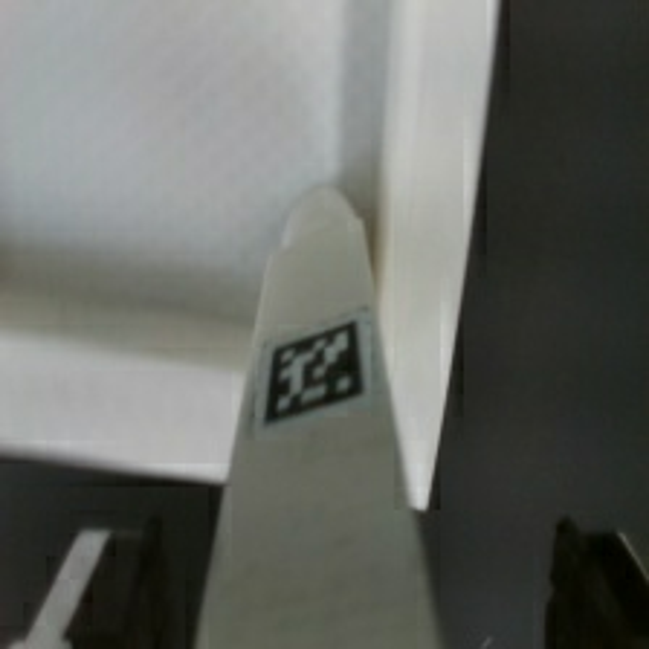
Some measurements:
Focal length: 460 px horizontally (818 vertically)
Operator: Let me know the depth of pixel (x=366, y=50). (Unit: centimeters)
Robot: 16.5 centimeters
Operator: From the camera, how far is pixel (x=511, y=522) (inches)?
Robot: 8.7 inches
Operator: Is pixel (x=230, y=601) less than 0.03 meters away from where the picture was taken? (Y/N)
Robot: N
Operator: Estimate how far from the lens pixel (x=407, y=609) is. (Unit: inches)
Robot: 2.5 inches
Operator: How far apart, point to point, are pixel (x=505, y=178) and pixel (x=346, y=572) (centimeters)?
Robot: 14.1 centimeters
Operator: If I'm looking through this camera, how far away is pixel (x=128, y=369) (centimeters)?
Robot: 16.2 centimeters
